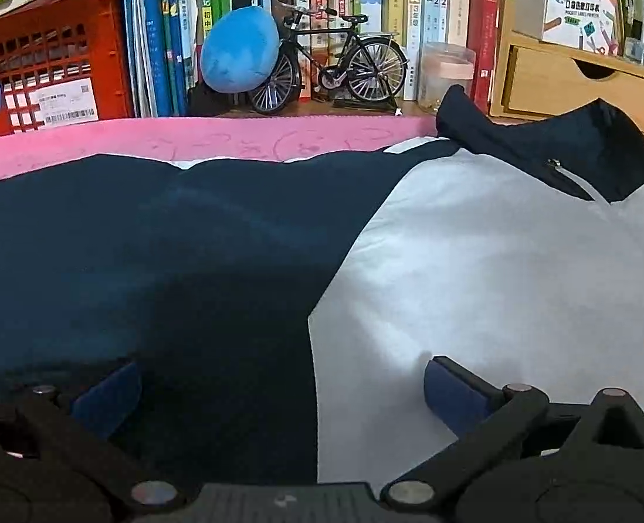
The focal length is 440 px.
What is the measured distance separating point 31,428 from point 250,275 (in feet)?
0.359

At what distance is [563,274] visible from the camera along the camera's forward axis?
0.604ft

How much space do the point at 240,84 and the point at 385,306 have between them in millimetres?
253

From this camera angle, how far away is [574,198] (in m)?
0.240

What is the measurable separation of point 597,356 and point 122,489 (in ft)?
0.552

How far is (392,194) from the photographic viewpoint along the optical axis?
22.0 cm

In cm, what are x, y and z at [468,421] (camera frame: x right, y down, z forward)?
(4.0, 4.3, 10.8)

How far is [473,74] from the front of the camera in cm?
38.5

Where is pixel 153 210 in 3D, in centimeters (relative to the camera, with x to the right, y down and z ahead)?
(-7.9, -2.4, 19.6)

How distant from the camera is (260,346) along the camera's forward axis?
0.149 meters

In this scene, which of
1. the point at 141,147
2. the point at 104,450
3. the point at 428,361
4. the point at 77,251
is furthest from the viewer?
the point at 141,147

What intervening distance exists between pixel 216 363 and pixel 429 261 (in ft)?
0.326

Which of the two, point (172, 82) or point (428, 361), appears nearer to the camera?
point (428, 361)

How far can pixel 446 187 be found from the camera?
0.752ft

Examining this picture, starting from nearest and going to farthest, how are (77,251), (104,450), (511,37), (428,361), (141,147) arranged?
(104,450) → (428,361) → (77,251) → (141,147) → (511,37)

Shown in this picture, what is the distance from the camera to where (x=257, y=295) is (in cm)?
16.5

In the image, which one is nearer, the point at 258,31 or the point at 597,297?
the point at 597,297

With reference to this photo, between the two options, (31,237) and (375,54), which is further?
(375,54)

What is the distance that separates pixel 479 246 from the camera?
0.196m

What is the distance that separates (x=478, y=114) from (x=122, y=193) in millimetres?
249

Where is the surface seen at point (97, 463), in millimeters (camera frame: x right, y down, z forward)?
(-38, 36, 63)

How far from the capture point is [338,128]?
35.0 centimetres

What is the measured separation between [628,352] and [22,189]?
302 millimetres
